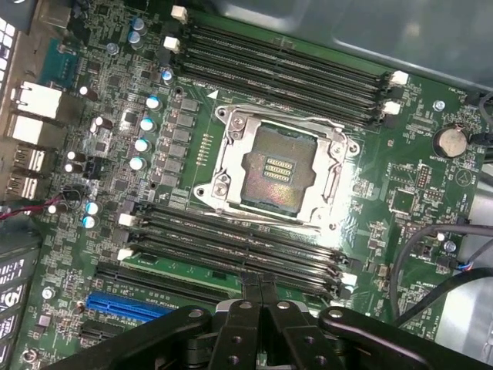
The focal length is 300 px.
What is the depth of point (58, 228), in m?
0.205
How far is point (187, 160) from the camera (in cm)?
20.7
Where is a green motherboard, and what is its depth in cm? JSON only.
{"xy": [397, 188], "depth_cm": 21.4}
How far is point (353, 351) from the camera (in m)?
0.093
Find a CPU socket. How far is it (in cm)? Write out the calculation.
Position in the image: (280, 162)
Edge pixels: (266, 223), (287, 114)
Apparent span = √((287 - 266)² + (223 - 114)²) = 111 px
True span ≈ 7.5 cm
Distance = focal length × true span / apparent span = 300 × 7.5 / 111 = 20.3 cm
